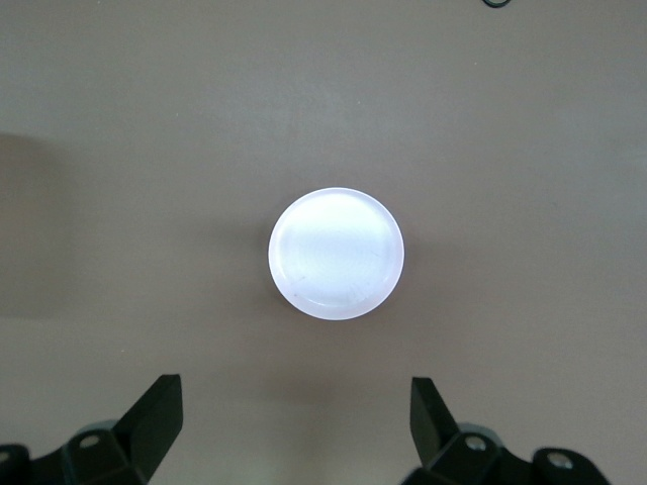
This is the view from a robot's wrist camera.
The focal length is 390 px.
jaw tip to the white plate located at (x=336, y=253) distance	38.6 centimetres
